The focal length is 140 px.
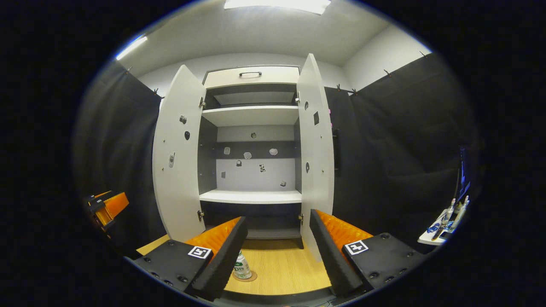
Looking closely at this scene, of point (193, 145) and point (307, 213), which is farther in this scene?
point (193, 145)

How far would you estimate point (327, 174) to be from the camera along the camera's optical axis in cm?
32.9

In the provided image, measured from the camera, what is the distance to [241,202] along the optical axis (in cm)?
55.3

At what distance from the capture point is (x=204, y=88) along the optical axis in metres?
0.571

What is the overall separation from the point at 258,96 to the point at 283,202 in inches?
27.28

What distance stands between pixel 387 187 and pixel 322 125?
1.004 metres

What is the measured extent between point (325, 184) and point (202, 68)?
261.8cm

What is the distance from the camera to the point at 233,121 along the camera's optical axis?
0.781 metres

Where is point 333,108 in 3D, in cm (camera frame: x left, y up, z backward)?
(-56.7, 51.7, -113.8)

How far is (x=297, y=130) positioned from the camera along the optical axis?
2.440 feet

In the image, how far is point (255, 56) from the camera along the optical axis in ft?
5.603

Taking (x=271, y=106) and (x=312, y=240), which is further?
(x=271, y=106)

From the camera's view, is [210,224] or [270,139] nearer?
[210,224]

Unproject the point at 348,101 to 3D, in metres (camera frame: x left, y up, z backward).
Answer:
(-0.770, 0.647, -1.152)

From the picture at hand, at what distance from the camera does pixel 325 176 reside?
13.51 inches

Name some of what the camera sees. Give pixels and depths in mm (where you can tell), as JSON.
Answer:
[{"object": "round brown coaster", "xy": [250, 279]}, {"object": "tall white two-door cabinet", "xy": [251, 115], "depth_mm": 697}]

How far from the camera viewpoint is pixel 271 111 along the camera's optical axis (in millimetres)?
647

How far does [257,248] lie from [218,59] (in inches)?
112.47
